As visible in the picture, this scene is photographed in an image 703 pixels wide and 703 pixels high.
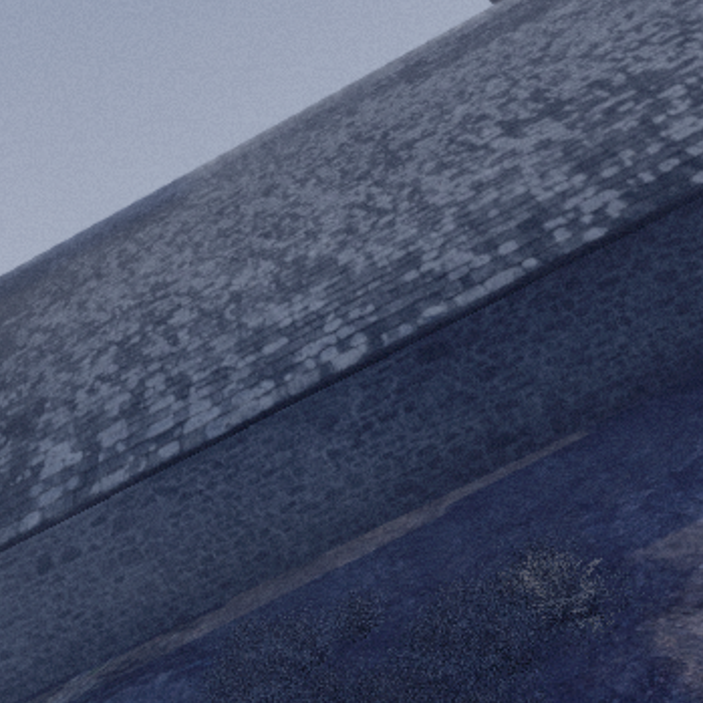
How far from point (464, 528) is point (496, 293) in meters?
4.01

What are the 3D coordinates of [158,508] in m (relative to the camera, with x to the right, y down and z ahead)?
(-3.66, 2.92, 12.01)

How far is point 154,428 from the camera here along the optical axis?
12329 millimetres

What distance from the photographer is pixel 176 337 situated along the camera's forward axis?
1367 centimetres

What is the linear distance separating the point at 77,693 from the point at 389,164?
1227cm

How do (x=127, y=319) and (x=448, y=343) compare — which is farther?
(x=127, y=319)

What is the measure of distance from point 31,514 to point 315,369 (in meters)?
6.14

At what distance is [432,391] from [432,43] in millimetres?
10666

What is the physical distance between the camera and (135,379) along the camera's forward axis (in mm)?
13329

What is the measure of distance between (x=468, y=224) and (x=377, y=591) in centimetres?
694

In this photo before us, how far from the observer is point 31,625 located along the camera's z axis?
12267 mm

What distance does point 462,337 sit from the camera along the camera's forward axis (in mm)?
11656

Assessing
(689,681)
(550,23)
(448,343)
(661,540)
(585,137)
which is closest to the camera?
(689,681)

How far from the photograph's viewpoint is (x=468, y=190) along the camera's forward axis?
13.2 metres

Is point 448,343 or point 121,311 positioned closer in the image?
point 448,343

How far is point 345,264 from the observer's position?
13.2m

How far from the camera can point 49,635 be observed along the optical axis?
12.3 metres

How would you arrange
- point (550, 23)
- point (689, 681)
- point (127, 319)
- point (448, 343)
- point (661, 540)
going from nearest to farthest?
1. point (689, 681)
2. point (661, 540)
3. point (448, 343)
4. point (127, 319)
5. point (550, 23)

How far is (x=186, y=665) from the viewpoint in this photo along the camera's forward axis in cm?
1028

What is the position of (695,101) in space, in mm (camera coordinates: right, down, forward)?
(6467, -4757, 12437)

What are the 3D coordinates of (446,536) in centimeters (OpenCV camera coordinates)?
(142, 284, 1023)

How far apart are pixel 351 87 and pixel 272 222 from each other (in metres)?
5.24

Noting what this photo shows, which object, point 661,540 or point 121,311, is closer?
point 661,540
